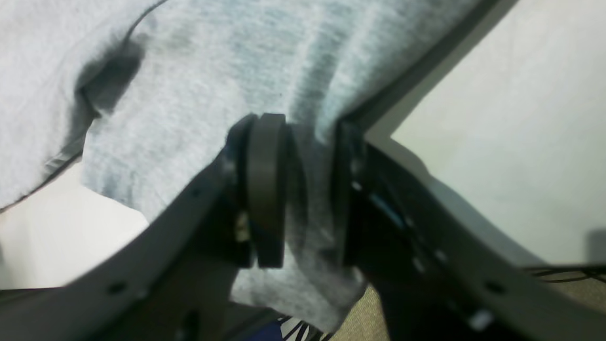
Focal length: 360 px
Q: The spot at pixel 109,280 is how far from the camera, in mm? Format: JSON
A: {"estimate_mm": 61}
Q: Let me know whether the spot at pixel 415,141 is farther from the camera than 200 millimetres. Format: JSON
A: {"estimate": false}
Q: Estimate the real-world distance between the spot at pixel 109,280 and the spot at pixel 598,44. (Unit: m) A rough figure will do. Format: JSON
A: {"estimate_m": 0.11}
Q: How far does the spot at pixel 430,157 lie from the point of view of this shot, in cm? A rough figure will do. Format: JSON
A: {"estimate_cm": 10}
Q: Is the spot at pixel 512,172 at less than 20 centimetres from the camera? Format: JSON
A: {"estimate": true}
